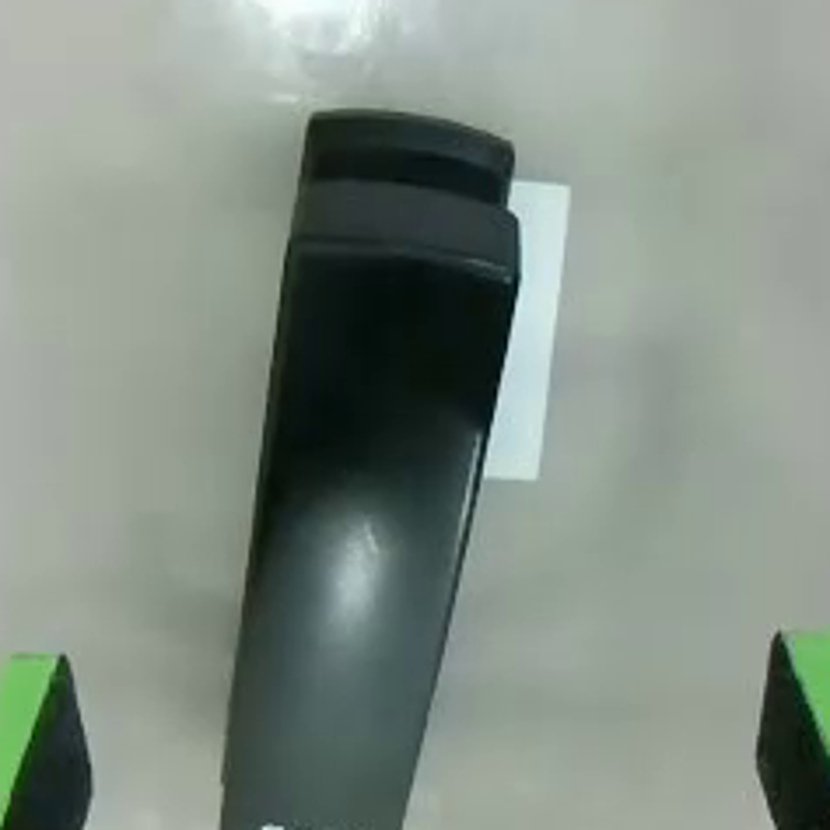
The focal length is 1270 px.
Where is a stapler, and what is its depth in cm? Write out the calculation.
Position in the image: (362, 502)
Edges: (258, 482), (469, 517)
Span in pixels = sqrt((469 - 258)**2 + (517 - 482)**2) = 214 px
Real span ~ 2.8 cm
Depth = focal length * real span / span in pixels = 1270 * 2.8 / 214 = 16.6 cm
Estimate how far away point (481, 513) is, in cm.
21.3
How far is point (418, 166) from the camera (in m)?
0.181
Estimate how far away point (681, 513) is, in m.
0.214
